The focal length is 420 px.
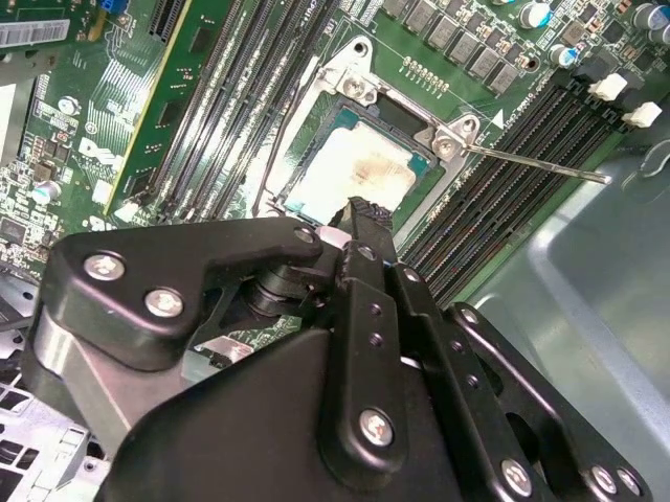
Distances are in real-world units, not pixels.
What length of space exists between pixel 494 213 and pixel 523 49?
0.071m

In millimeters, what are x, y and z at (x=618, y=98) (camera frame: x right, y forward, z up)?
(109, 156, 57)

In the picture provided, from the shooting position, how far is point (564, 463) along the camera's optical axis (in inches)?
3.35

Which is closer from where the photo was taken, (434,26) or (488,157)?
(434,26)

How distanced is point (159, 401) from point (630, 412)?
0.142 m

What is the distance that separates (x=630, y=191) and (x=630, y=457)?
106 millimetres

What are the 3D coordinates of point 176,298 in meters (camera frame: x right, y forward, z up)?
(-0.027, 0.071, -0.008)

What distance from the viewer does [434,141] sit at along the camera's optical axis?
17.7 centimetres

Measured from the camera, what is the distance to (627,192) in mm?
175

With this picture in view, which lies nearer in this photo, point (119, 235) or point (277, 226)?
point (119, 235)

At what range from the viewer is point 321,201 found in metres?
0.189

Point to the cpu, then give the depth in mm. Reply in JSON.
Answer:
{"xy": [350, 166], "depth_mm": 179}

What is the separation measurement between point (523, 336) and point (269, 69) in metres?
0.157

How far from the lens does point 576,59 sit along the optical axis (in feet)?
0.533

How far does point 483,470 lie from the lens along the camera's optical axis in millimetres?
65

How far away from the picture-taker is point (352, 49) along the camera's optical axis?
0.162 metres

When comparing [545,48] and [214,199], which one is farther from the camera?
[214,199]

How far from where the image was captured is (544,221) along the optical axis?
201 millimetres

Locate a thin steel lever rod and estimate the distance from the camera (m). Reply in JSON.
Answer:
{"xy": [534, 162], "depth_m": 0.181}
